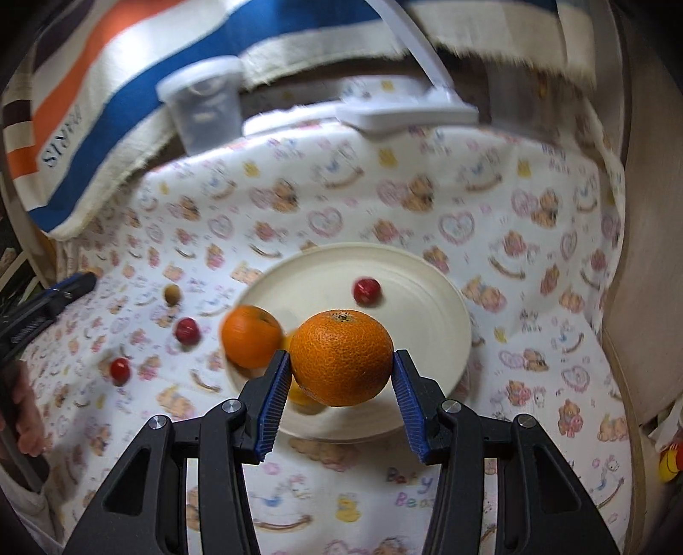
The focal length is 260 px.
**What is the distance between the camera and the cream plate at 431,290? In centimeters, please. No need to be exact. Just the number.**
22

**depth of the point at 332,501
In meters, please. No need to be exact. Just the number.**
0.12

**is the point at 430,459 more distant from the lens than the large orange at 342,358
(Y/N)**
N

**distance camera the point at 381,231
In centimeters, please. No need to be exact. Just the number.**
25

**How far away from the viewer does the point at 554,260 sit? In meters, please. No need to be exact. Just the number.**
0.19

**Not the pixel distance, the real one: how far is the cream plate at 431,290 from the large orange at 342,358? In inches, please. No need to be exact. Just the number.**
6

